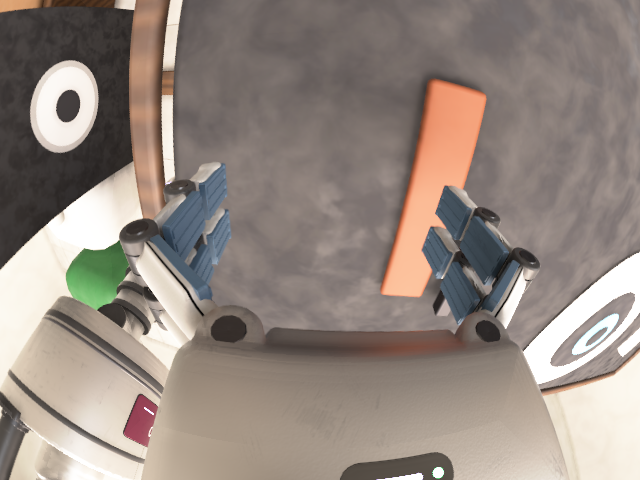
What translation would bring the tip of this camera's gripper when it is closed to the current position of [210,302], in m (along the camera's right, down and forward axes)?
(-0.036, 0.033, -0.084)

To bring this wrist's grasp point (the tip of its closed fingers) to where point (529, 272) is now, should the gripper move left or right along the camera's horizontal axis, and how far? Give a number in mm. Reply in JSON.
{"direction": "right", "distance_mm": 73}

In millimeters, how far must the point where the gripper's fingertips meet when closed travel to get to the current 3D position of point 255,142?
107

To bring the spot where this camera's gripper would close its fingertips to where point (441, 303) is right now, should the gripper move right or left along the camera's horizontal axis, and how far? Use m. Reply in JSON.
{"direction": "right", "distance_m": 0.123}

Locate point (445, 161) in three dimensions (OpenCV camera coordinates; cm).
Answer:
(10.0, -6.2, 18.9)

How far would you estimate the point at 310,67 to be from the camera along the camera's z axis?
168 mm

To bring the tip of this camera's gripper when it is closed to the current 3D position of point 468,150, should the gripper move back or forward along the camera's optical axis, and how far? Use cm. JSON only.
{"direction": "forward", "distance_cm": 3.3}

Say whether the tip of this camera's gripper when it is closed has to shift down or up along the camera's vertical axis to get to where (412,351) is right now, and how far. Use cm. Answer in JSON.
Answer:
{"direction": "down", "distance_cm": 4.1}

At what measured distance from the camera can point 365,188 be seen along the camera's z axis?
22.4cm

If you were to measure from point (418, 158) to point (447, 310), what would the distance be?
17.1 cm

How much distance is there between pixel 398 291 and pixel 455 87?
0.207m

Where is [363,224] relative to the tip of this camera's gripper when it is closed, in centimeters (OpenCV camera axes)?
(3.2, 0.3, 9.7)

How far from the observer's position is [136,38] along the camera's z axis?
137mm

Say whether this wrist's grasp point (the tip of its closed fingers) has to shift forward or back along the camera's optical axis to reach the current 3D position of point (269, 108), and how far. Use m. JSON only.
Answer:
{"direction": "forward", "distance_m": 0.042}

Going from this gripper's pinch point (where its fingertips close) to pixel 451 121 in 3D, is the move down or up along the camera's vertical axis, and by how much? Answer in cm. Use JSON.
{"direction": "up", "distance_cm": 7.2}

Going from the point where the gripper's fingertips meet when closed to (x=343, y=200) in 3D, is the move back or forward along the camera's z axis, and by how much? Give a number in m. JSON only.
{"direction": "forward", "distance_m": 0.085}

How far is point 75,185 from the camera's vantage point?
0.590 meters

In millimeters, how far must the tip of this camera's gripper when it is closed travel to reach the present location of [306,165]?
84

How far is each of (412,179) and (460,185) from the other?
1.71 inches

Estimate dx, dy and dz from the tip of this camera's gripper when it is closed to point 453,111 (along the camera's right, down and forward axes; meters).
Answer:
(0.091, -0.079, 0.018)
